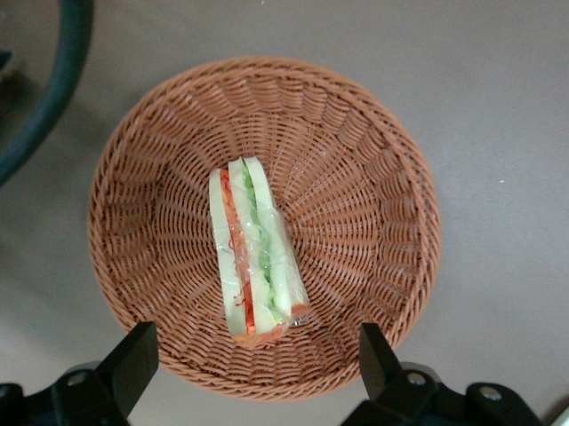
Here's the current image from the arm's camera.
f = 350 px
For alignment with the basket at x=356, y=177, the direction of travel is right.
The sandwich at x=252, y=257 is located 0.084 meters from the end effector's fingertips.
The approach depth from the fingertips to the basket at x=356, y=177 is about 0.154 meters.
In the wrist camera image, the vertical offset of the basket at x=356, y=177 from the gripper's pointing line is 0.063 meters up.
